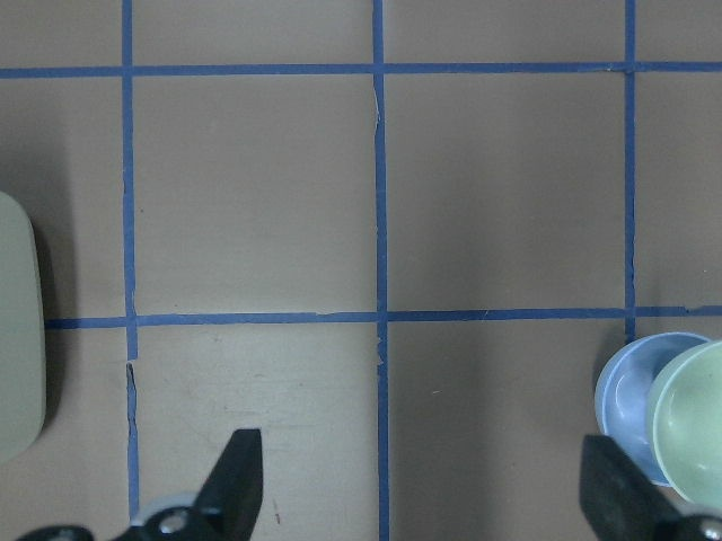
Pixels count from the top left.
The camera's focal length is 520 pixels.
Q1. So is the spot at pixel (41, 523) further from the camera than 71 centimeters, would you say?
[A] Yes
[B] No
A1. B

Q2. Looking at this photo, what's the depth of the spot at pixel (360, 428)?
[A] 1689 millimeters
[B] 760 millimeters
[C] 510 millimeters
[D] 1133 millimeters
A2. C

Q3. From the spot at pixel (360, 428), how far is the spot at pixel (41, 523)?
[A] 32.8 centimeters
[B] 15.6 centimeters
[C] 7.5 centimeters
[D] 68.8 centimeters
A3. A

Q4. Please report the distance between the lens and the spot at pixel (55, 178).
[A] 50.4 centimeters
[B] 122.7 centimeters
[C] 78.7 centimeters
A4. A

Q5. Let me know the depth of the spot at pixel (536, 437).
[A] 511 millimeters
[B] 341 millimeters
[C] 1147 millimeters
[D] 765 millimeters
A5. A

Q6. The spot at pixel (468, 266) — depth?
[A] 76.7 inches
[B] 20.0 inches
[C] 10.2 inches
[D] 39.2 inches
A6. B

